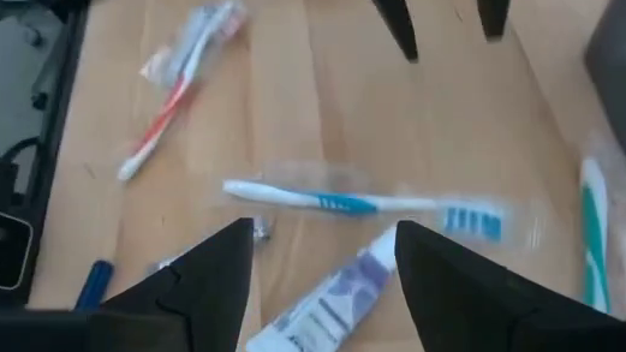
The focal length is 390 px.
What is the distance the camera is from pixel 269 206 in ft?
0.777

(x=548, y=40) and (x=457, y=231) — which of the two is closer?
(x=457, y=231)

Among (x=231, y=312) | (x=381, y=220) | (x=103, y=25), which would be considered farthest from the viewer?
(x=103, y=25)

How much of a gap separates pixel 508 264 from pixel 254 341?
0.451 ft

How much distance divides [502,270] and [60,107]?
329 millimetres

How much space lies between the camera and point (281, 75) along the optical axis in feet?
0.910

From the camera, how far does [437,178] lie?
0.230 m

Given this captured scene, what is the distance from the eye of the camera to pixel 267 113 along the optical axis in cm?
26.5

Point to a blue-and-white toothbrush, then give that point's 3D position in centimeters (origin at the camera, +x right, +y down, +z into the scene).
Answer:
(365, 203), at (2.9, 1.5, 22.0)

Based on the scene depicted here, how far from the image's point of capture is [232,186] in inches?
9.46

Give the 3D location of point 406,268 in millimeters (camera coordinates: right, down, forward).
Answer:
(23, 23, 98)

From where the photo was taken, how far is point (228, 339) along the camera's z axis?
3.22 inches

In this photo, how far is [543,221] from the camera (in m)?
0.211

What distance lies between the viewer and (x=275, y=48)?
28.9 cm

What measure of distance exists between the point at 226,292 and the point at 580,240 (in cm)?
20.0

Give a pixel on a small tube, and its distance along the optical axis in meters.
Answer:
(317, 316), 0.196 meters

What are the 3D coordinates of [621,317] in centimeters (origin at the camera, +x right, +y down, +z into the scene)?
(14.3, 6.5, 18.7)

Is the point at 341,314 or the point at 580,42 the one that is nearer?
the point at 341,314

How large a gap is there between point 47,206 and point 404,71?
0.261m
